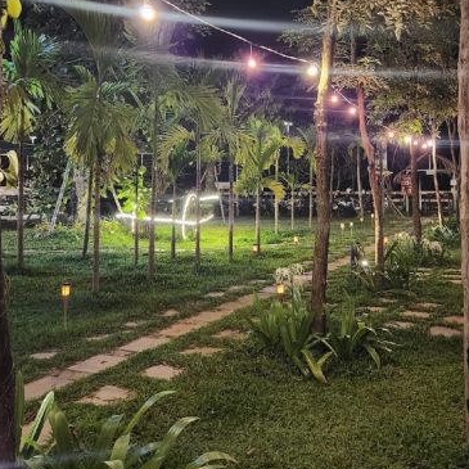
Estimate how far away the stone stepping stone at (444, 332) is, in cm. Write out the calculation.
Opposite edges: (428, 330), (461, 333)
Physical size ≈ 36.3 cm
Size in the image = √((461 - 428)² + (333 - 330)²) = 33 px
Focal length ≈ 580 px
Depth = focal length · physical size / size in the image = 580 · 36.3 / 33 = 638.0 cm
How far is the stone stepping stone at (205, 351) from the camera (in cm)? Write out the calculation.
Opposite edges: (182, 351), (223, 351)
Physical size ≈ 40.9 cm
Size in the image = 223 - 182 = 41 px
Depth = focal length · physical size / size in the image = 580 · 40.9 / 41 = 578.6 cm
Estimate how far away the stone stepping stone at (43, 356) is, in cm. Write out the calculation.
Opposite edges: (29, 356), (57, 353)
Physical size ≈ 26.8 cm
Size in the image = √((57 - 29)² + (356 - 353)²) = 28 px
Depth = focal length · physical size / size in the image = 580 · 26.8 / 28 = 555.1 cm
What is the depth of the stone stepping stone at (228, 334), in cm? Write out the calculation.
Opposite edges: (213, 335), (246, 335)
Physical size ≈ 36.0 cm
Size in the image = 246 - 213 = 33 px
Depth = focal length · physical size / size in the image = 580 · 36.0 / 33 = 632.7 cm
